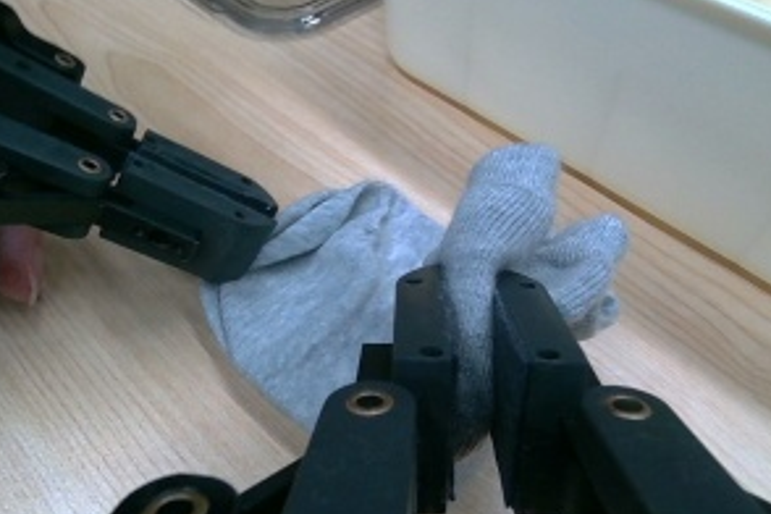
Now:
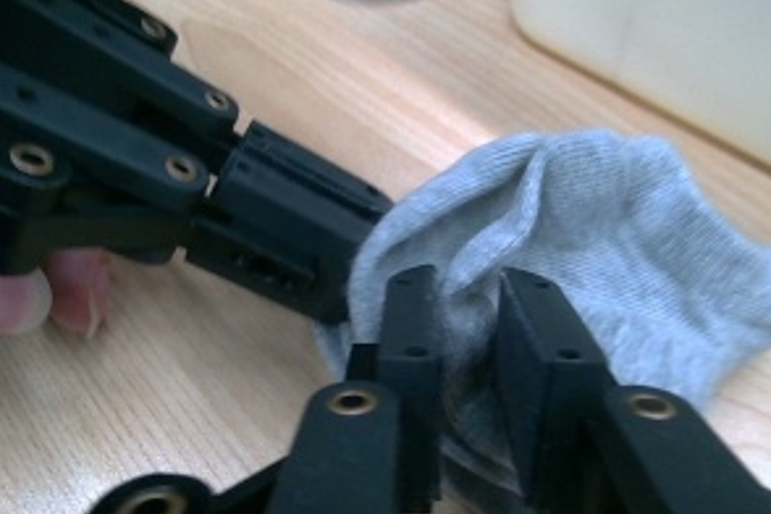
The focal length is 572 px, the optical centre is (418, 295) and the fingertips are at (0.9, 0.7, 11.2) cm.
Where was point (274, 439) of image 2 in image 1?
[168, 390]
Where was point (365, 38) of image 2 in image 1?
[265, 68]
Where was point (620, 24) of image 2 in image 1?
[463, 62]
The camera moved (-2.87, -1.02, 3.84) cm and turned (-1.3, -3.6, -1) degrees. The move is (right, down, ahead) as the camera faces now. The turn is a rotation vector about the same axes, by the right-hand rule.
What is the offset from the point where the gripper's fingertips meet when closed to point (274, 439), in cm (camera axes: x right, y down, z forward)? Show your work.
Match in image 1: (168, 390)
Lens distortion: small
Corrected for the turn = (168, 390) rotated by (1.3, 3.6, 1) degrees = (209, 371)
Parallax in y = 371 − 439 = -68 px
Pixels from centre = 371 − 295 = 76 px
Depth = (focal length × move down − pixels from centre × move ahead) ÷ parallax = (572 × (-1.02) − 76 × 3.84) ÷ (-68) = (-583.44 − 291.84) ÷ (-68) = -875.28 ÷ (-68) = 12.9 cm
Right of the camera = (x − centre x) × depth ÷ focal length = (274 − 418) × 12.9 ÷ 572 = -3.2 cm
Down from the camera = (y − centre y) × depth ÷ focal length = (439 − 295) × 12.9 ÷ 572 = 3.2 cm
From the fingertips = (right, down, depth) − fingertips = (-3.2, 3.2, 12.9) − (0.9, 0.7, 11.2) = (-4.1, 2.5, 1.7) cm
Is that point where the fingertips would close? no
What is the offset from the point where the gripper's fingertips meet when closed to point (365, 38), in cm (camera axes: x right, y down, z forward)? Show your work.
Match in image 1: (265, 68)
Lens distortion: small
Corrected for the turn = (265, 68) rotated by (1.3, 3.6, 1) degrees = (306, 54)
Parallax in x = 306 − 365 = -59 px
Pixels from centre = 306 − 418 = -112 px
Depth = (focal length × move right − pixels from centre × move ahead) ÷ parallax = (572 × (-2.87) − (-112) × 3.84) ÷ (-59) = (-1641.64 − (-430.08)) ÷ (-59) = -1211.56 ÷ (-59) = 20.5 cm
Right of the camera = (x − centre x) × depth ÷ focal length = (365 − 418) × 20.5 ÷ 572 = -1.9 cm
Down from the camera = (y − centre y) × depth ÷ focal length = (38 − 295) × 20.5 ÷ 572 = -9.2 cm
From the fingertips = (right, down, depth) − fingertips = (-1.9, -9.2, 20.5) − (0.9, 0.7, 11.2) = (-2.8, -9.9, 9.3) cm
Is that point where the fingertips would close? no
